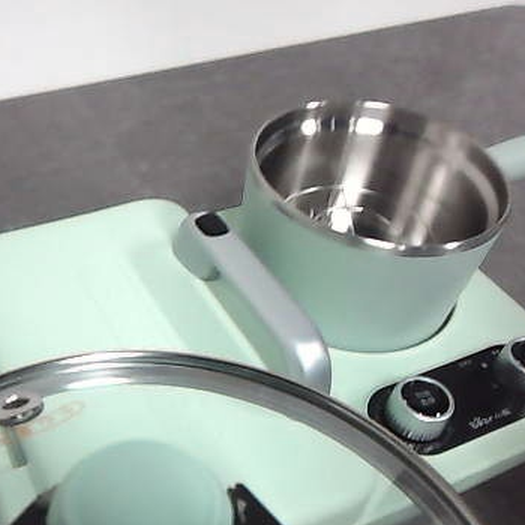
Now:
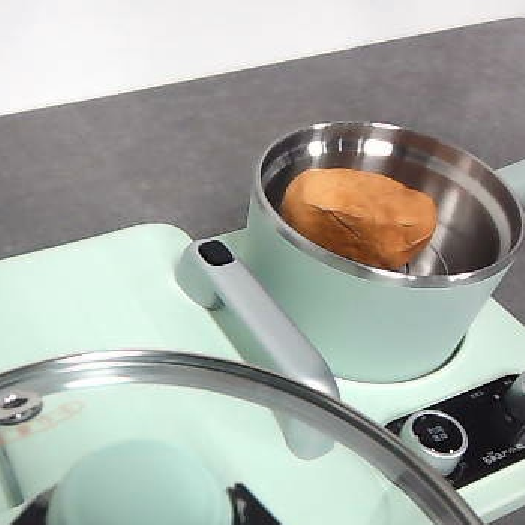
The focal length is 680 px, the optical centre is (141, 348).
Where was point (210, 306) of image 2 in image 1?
[207, 278]
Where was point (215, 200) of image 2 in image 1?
[212, 181]
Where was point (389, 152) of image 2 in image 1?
[379, 129]
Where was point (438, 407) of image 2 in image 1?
[427, 374]
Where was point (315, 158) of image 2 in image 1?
[308, 136]
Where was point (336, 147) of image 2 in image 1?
[329, 126]
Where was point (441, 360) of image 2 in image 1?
[431, 331]
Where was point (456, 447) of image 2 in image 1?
[443, 411]
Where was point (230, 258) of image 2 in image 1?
[225, 230]
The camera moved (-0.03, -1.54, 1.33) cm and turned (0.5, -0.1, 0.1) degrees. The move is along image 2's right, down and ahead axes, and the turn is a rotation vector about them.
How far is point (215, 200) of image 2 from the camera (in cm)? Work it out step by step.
Match in image 1: (212, 181)
Lens distortion: small
With the camera's turn undone = (212, 181) rotated by (-0.5, 0.1, -0.1) degrees = (213, 187)
Shift in y = 187 - 200 = -13 px
Pixels from centre = 187 - 348 = -161 px
Depth = (focal length × move down - pixels from centre × move ahead) / shift = (680 × (-1.54) - (-161) × 1.33) / (-13) = (-1047.2 - (-214.13)) / (-13) = -833.07 / (-13) = 64.1 cm
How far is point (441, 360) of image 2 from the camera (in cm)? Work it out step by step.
Match in image 1: (431, 331)
Lens distortion: small
With the camera's turn undone = (431, 331) rotated by (-0.5, 0.1, -0.1) degrees = (432, 336)
Shift in y = 336 - 360 = -24 px
Pixels from centre = 336 - 348 = -12 px
Depth = (focal length × move down - pixels from centre × move ahead) / shift = (680 × (-1.54) - (-12) × 1.33) / (-24) = (-1047.2 - (-15.96)) / (-24) = -1031.24 / (-24) = 43.0 cm
